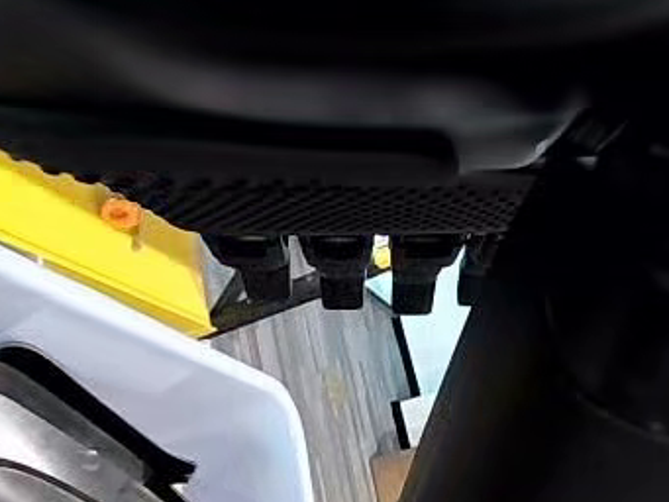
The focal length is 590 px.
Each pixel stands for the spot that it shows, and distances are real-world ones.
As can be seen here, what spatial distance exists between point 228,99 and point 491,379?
3.7cm

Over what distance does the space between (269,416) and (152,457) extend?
0.134m

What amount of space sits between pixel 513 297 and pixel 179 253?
0.862m

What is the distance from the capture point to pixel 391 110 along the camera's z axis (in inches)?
2.25

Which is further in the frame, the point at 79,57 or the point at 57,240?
the point at 57,240

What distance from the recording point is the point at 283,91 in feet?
0.188

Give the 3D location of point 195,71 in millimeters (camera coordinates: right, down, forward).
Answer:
(-12, -15, 57)

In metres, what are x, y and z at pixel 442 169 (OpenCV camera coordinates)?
(0.011, -0.008, 0.063)

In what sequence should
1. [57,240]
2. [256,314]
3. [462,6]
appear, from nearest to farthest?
[462,6] < [57,240] < [256,314]

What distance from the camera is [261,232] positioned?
9.7cm

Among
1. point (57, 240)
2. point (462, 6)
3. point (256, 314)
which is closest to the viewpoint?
point (462, 6)

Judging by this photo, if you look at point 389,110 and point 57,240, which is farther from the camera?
point 57,240

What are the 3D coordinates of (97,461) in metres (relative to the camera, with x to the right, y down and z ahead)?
(-0.141, 0.126, 0.351)

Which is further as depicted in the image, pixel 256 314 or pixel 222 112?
pixel 256 314

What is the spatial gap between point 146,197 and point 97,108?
24mm

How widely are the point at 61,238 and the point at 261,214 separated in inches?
26.95

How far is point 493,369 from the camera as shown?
5.8 cm

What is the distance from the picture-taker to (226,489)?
49.1 centimetres

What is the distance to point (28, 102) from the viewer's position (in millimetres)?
63

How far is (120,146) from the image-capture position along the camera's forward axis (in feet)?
0.217

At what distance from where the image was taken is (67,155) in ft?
0.226

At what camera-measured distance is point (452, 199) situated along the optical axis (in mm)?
82

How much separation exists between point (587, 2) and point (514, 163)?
0.017m
